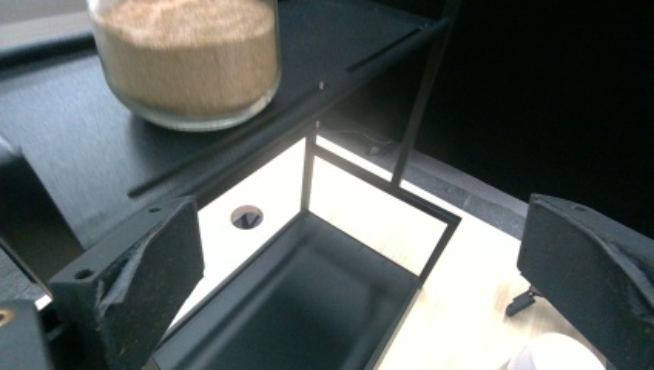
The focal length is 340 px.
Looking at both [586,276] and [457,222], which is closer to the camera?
[586,276]

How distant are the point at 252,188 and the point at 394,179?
0.820 ft

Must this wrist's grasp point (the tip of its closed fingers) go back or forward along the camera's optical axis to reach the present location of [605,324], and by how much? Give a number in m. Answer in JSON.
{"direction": "back", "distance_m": 0.044}

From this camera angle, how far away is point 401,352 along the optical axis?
0.359 meters

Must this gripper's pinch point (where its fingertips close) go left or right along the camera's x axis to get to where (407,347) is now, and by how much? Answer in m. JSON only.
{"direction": "right", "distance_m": 0.078}

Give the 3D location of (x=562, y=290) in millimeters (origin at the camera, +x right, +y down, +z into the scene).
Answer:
(57, 26, 81)

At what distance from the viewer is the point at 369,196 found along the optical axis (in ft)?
1.753

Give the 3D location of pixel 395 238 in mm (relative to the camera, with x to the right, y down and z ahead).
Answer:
(97, 75, 477)

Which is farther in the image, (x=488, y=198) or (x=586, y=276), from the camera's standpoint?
(x=488, y=198)

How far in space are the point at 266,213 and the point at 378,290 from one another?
7.58 inches

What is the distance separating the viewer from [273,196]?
0.513 metres

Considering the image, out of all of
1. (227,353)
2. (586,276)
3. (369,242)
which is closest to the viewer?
(586,276)

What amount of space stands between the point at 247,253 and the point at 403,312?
203 mm

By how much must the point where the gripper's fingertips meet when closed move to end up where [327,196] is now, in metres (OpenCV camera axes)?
(-0.009, 0.010, 0.412)

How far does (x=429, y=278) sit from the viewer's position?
433 millimetres

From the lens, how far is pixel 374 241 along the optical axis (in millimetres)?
467

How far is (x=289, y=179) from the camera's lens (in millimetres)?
544

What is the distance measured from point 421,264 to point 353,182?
176 mm

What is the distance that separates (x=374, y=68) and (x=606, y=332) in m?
0.145

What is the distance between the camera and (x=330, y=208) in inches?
19.94

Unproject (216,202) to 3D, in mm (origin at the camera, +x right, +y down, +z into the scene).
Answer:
(-162, 25, 490)

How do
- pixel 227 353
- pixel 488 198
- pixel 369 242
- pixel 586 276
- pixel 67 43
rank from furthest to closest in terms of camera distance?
pixel 488 198, pixel 369 242, pixel 227 353, pixel 67 43, pixel 586 276

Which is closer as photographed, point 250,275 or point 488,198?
point 250,275

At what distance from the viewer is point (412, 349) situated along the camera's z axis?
0.363 meters

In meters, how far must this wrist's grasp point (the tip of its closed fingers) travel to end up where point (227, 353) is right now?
0.292

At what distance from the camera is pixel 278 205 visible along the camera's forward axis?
499mm
